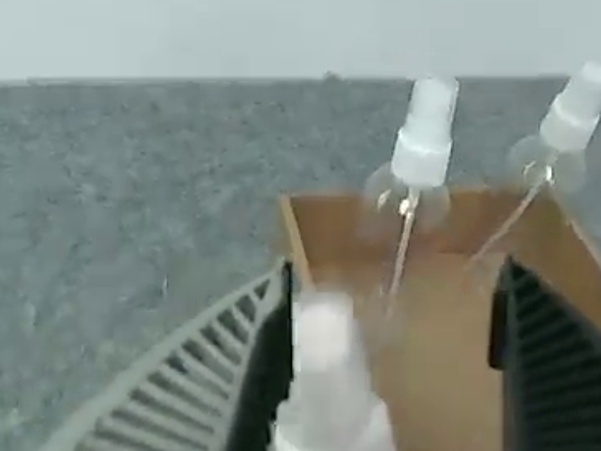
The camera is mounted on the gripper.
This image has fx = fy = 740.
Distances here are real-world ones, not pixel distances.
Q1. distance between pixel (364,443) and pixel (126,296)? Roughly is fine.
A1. about 25 centimeters

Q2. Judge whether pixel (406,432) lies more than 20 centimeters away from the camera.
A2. yes

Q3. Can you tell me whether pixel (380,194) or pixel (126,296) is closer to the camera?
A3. pixel (380,194)

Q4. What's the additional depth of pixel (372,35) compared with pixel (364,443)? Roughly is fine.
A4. about 37 centimeters

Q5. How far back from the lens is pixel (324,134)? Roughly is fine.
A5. about 49 centimeters

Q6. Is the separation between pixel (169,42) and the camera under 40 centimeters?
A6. no

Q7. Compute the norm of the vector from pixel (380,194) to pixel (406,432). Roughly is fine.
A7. about 11 centimeters

